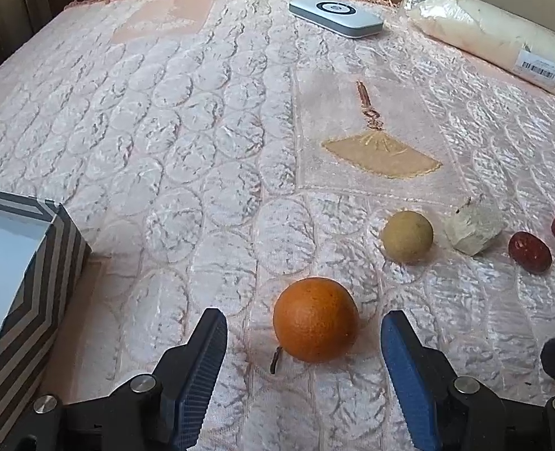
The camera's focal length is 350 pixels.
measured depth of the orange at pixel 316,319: 114 mm.
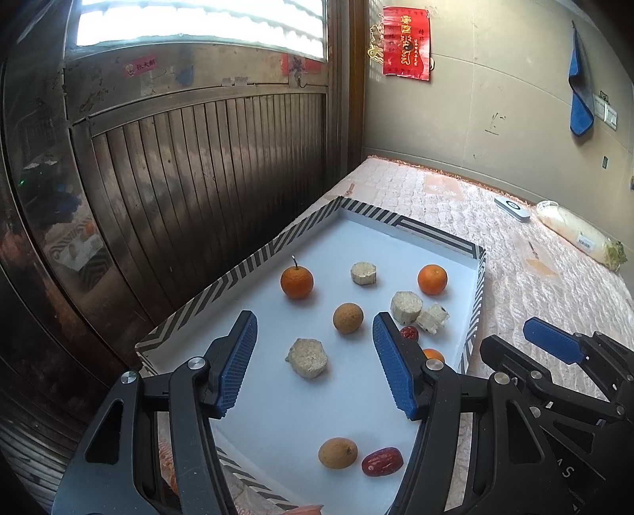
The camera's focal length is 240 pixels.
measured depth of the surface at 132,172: 209 mm.
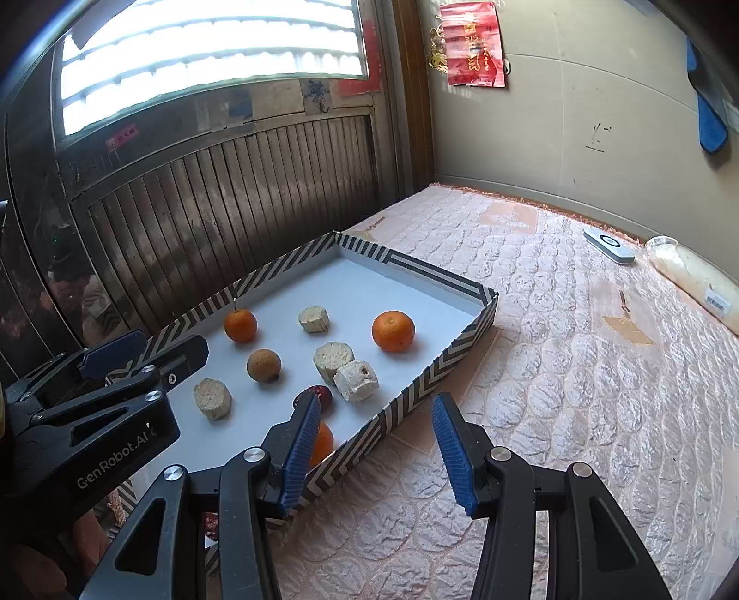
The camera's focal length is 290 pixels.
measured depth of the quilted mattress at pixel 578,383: 185 mm.
